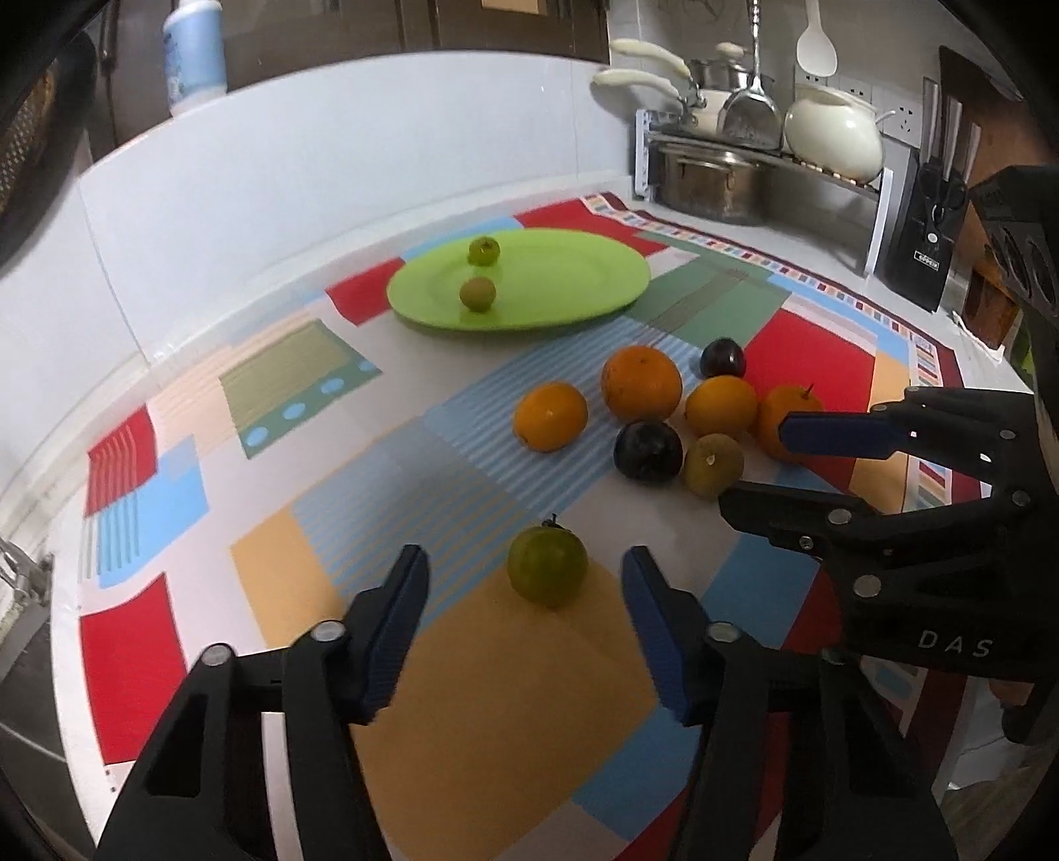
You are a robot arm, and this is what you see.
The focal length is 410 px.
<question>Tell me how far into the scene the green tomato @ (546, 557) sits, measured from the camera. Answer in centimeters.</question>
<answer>13.3 cm.</answer>
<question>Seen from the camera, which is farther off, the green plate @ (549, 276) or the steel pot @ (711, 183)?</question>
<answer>The steel pot is the more distant one.</answer>
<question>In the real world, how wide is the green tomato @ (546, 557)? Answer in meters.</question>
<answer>Close to 0.029 m.</answer>
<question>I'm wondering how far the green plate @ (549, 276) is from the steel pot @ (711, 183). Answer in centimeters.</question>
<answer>I'd say 36.7 cm.</answer>
